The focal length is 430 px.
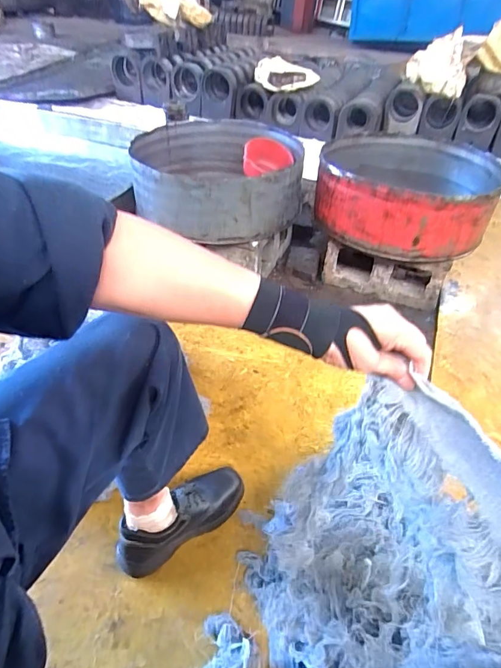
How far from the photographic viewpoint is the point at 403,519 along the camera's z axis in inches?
26.70

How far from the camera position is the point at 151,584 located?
2.453ft

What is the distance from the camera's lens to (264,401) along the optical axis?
3.549 feet

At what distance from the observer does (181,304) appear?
37.2 centimetres

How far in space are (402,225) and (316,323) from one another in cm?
90.7

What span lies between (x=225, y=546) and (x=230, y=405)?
35.0 cm

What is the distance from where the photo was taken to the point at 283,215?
4.556ft

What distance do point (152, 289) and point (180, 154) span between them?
1.476 metres

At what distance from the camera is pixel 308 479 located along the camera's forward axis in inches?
20.95

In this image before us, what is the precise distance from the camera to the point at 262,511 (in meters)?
0.856

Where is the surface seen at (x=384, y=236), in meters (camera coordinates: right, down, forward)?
(0.381, -0.276, 1.230)

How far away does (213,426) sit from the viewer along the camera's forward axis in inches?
40.48

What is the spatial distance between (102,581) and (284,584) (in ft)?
1.087

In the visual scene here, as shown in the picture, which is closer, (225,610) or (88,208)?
(88,208)

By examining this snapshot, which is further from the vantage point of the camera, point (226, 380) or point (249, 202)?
point (249, 202)

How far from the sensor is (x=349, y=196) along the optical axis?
1.249 metres

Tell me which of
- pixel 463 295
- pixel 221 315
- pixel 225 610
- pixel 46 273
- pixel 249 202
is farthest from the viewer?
pixel 463 295

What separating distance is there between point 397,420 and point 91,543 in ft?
2.184

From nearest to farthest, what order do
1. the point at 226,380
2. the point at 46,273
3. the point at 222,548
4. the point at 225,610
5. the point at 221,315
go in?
the point at 46,273 → the point at 221,315 → the point at 225,610 → the point at 222,548 → the point at 226,380

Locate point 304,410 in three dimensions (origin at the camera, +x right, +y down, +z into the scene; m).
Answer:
(0.136, 0.193, 1.070)

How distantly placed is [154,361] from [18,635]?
292 mm

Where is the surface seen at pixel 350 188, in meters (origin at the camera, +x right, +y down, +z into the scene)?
(0.285, -0.410, 1.234)

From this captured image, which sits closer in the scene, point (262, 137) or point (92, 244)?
point (92, 244)
